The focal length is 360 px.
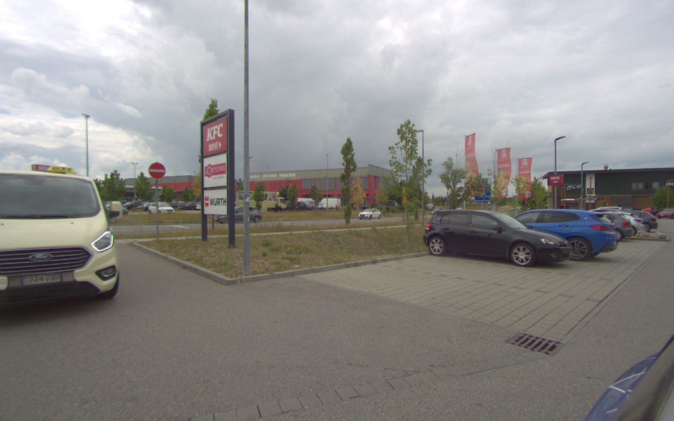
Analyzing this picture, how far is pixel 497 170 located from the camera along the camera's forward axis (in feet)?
89.6

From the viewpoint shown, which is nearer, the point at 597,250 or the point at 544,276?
the point at 544,276

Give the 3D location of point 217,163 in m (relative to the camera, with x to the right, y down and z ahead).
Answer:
(-4.18, -1.58, 12.55)

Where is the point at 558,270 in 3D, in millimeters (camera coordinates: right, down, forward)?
(5393, 1403, 8915)

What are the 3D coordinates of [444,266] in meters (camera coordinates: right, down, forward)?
(2.74, 1.36, 9.27)

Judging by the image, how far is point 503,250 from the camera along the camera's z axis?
1013 cm

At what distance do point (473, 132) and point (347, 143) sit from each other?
8.94 m

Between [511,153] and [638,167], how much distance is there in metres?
67.7

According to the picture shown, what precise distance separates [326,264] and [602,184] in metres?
93.2

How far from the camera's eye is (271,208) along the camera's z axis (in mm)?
58917

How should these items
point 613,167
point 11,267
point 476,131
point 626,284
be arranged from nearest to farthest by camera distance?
point 11,267
point 626,284
point 476,131
point 613,167

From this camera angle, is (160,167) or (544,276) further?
(160,167)

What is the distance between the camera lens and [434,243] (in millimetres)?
11700

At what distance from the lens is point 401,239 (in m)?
22.3

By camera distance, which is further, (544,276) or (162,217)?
(162,217)

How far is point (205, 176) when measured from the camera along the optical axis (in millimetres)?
13346

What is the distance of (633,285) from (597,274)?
116cm

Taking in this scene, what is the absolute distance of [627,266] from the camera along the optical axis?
9.52 meters

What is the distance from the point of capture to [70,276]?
4.65m

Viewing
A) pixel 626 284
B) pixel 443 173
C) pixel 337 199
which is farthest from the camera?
pixel 337 199

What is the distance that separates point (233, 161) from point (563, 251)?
986 centimetres

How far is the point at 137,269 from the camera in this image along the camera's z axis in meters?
8.07

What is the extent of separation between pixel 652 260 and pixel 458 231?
5663mm
